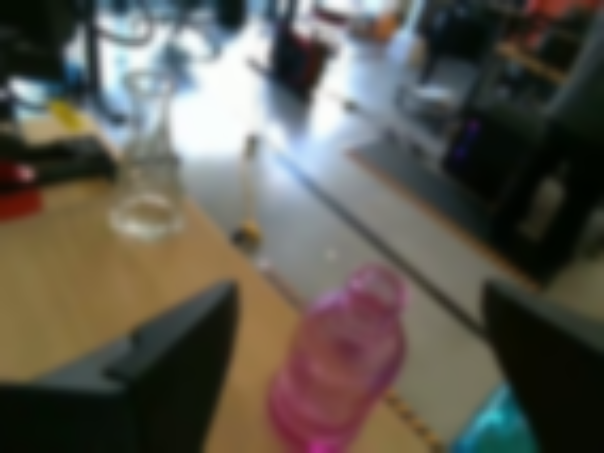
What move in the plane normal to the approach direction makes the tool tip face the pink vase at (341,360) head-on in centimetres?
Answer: left by 0.3 cm, down by 7.8 cm
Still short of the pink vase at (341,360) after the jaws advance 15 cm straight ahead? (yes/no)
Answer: no
